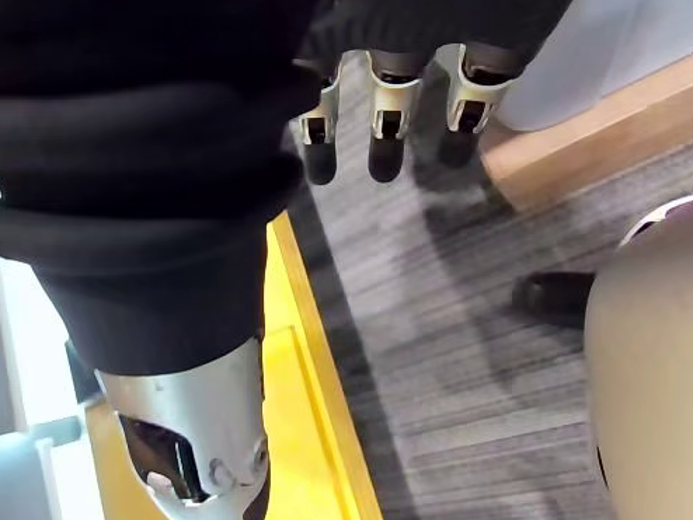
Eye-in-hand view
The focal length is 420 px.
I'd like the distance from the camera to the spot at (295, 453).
47.7 cm

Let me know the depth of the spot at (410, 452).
63.8 cm

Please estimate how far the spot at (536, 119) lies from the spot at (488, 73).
27.6 cm

